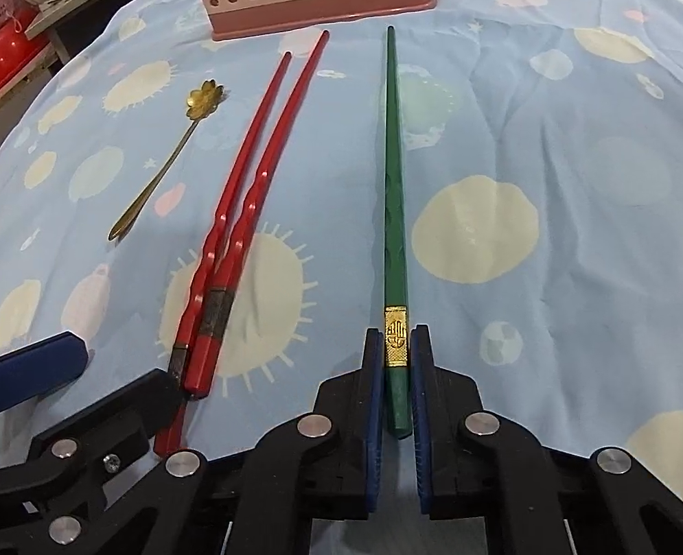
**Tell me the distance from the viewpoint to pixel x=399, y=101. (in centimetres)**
19.7

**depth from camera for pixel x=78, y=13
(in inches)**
20.5

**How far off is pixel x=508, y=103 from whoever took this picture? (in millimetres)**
179

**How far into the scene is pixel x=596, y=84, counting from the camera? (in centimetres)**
17.1

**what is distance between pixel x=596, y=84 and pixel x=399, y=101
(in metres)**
0.104

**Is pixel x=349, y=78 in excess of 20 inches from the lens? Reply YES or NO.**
NO

